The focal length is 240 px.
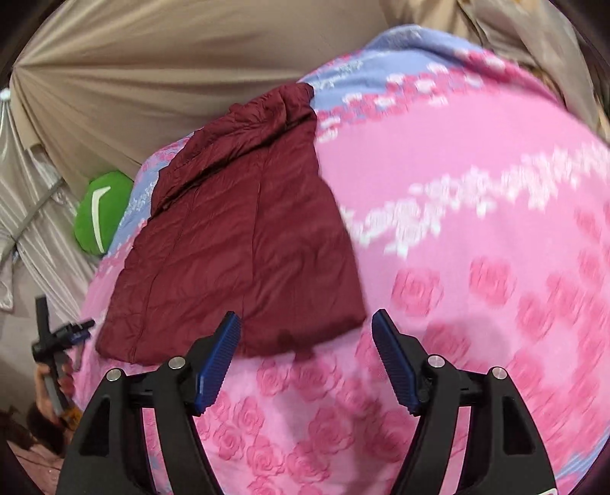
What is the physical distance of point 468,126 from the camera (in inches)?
8.84

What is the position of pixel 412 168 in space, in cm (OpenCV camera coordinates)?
(11.3, -9.0, 23.0)

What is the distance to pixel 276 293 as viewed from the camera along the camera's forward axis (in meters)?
0.20

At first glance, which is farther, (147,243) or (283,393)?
(147,243)

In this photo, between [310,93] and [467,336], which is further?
[310,93]

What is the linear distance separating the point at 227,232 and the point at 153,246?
0.816 ft

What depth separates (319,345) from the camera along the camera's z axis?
17.1cm

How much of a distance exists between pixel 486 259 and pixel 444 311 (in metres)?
0.06

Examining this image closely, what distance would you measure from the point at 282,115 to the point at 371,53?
313 mm

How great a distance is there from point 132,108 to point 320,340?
838 mm

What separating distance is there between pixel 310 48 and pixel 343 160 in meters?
0.42

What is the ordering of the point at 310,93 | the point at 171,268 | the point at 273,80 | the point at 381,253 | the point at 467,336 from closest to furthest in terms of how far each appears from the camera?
the point at 467,336 → the point at 381,253 → the point at 171,268 → the point at 310,93 → the point at 273,80

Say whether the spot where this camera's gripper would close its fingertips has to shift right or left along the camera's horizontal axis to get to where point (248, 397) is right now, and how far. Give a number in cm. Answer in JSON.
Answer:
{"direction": "left", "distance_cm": 5.2}

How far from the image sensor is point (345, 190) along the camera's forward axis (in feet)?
0.84

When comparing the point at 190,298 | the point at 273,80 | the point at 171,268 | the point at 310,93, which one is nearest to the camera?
the point at 190,298

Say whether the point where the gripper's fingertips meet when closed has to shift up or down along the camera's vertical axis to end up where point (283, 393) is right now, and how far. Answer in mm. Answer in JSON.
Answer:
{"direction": "down", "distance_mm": 74}

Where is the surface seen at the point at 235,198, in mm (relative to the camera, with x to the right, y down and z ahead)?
(-105, -74, 317)

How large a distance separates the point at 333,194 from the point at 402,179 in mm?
77

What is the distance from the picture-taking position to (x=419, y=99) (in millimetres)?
294

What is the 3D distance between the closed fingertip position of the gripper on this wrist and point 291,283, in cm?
7.2

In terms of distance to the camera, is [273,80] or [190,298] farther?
[273,80]

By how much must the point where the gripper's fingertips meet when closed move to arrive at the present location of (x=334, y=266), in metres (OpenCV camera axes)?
(0.019, -0.024, 0.066)

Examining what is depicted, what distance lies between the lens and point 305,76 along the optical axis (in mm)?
487

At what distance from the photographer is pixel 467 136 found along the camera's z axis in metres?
0.22

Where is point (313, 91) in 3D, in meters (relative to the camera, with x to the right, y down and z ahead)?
(0.008, -0.321, 0.396)

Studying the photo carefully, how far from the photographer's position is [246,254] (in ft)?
0.79

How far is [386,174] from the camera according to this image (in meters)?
0.24
